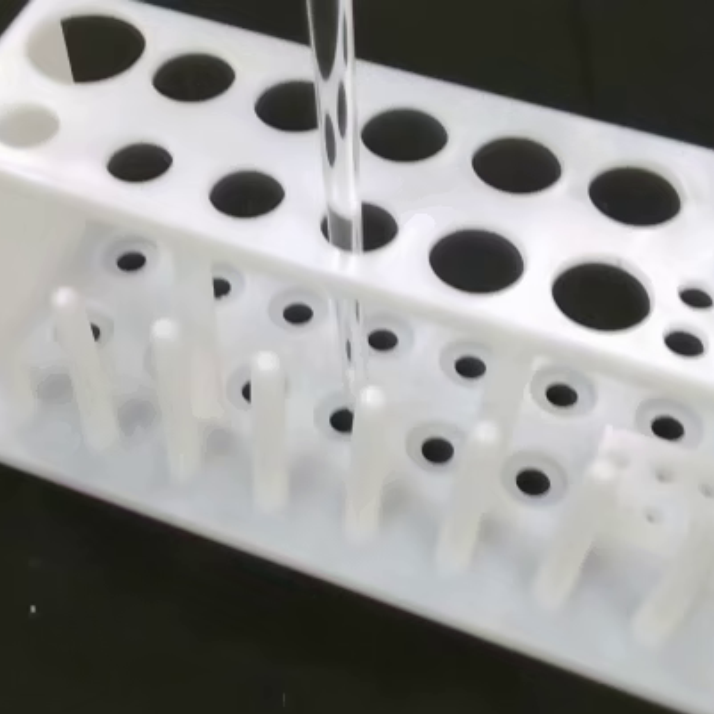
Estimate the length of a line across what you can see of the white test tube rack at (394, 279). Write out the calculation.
True size ≈ 13.3 cm
Edges: (289, 567), (465, 87)
Apparent size = √((465 − 289)² + (567 − 87)²) = 511 px
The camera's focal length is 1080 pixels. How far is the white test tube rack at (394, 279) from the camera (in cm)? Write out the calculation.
Distance = focal length × true size / apparent size = 1080 × 13.3 / 511 = 28.1 cm
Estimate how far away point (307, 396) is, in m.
0.326
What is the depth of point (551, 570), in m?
0.273
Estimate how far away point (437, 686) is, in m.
0.283
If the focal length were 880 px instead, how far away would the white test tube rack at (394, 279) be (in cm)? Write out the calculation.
Distance = focal length × true size / apparent size = 880 × 13.3 / 511 = 22.9 cm
